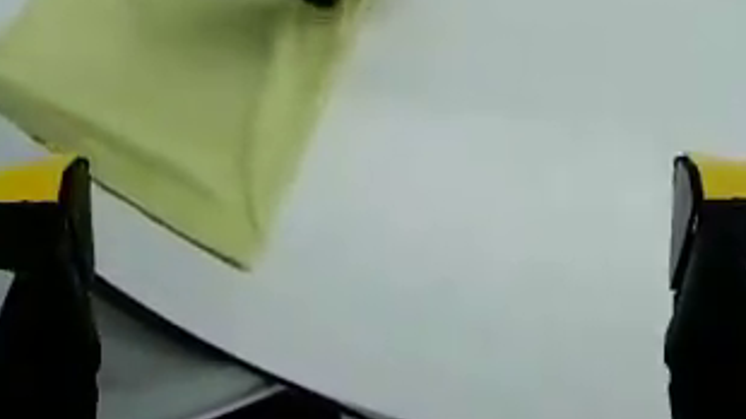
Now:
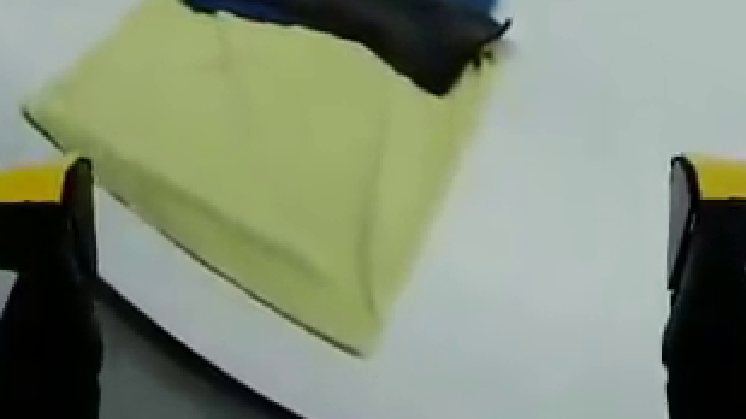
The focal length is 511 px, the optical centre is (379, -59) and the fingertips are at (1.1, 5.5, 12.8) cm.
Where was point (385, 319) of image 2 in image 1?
[268, 231]
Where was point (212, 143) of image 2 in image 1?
[116, 77]
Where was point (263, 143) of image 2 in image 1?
[160, 71]
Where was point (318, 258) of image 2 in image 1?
[204, 175]
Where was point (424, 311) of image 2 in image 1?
[310, 223]
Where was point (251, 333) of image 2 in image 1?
[147, 251]
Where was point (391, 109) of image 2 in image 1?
[276, 26]
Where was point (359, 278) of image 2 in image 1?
[242, 190]
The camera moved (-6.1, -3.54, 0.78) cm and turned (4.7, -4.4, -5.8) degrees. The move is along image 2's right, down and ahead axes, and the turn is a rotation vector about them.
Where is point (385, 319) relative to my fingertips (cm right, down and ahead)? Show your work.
Same point in image 1: (268, 231)
Lens distortion: too large to triangulate
Estimated depth: about 21.7 cm
Right of the camera: about 0.4 cm
Down from the camera: about 20.1 cm
Offset = (right, down, depth) - fingertips = (0.4, 20.1, 21.7) - (1.1, 5.5, 12.8) = (-0.7, 14.6, 8.9) cm
If I closed now, would that point be between the fingertips? no
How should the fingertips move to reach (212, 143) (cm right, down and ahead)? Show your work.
Same point in image 1: (116, 77)
Lens distortion: too large to triangulate
Estimated depth: about 33.5 cm
Right of the camera: about -12.0 cm
Down from the camera: about 14.6 cm
Offset = (right, down, depth) - fingertips = (-12.0, 14.6, 33.5) - (1.1, 5.5, 12.8) = (-13.1, 9.1, 20.7) cm
If I closed now, would that point be between the fingertips? no
